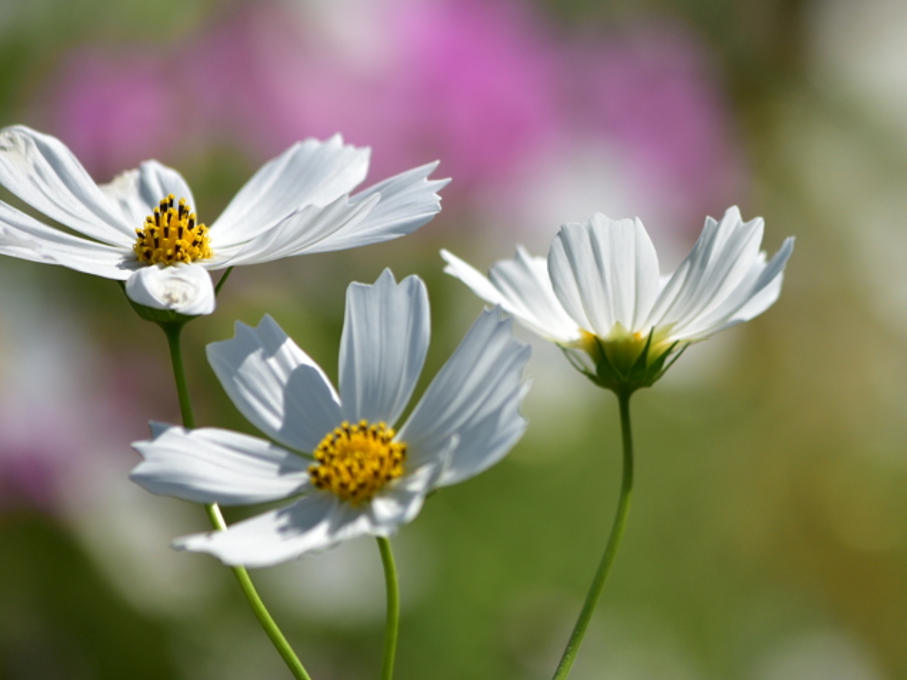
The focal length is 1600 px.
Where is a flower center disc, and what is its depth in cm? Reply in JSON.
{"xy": [357, 460], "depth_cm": 20.6}
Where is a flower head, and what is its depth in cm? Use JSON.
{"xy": [166, 213], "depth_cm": 23.3}
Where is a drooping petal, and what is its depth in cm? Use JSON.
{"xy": [6, 227], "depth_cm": 21.4}
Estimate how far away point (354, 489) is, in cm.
20.4
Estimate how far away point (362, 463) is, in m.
0.21
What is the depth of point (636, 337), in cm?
22.2
